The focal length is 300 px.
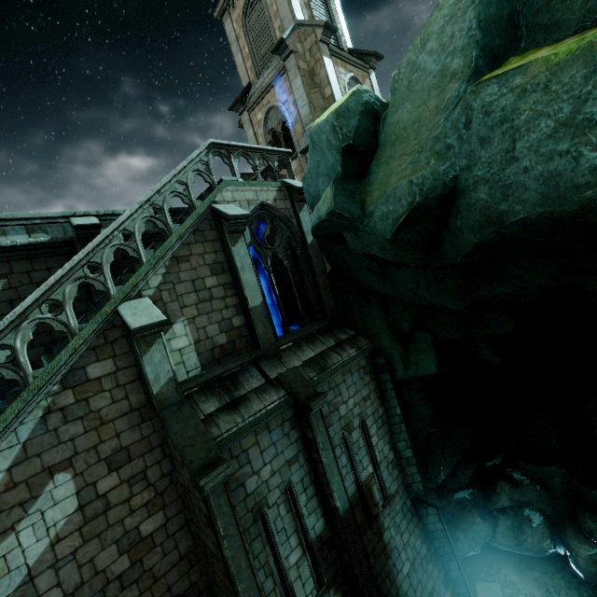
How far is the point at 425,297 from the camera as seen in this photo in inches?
272

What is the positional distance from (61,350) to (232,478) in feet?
15.4

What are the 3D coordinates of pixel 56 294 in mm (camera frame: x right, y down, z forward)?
(-5021, -87, 6191)

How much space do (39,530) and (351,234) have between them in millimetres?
8522

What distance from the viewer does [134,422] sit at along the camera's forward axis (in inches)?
267

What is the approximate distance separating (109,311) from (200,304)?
2195 millimetres

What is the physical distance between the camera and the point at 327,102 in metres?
14.1

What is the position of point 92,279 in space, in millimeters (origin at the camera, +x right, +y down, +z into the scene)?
(-4578, -426, 6645)

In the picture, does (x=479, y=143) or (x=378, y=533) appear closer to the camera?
(x=479, y=143)

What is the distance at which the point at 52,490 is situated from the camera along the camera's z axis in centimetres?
571

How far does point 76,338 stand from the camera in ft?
20.3

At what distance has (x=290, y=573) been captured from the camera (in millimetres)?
7539

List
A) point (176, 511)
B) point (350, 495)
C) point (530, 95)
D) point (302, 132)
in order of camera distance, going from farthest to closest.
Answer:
1. point (302, 132)
2. point (350, 495)
3. point (176, 511)
4. point (530, 95)

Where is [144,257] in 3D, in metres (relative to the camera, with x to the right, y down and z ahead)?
(-3.84, -1.01, 7.43)

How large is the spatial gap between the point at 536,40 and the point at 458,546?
2126 cm

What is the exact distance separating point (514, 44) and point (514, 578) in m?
21.6

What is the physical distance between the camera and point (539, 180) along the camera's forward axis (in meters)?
3.39

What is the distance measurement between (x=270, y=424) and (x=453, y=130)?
24.4ft

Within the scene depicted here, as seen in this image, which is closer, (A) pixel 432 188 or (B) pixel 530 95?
(B) pixel 530 95

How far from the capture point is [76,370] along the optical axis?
6262mm

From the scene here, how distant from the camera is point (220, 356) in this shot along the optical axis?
330 inches

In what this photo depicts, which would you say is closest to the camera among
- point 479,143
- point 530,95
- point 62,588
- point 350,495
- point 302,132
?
point 530,95

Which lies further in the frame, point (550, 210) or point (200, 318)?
point (200, 318)
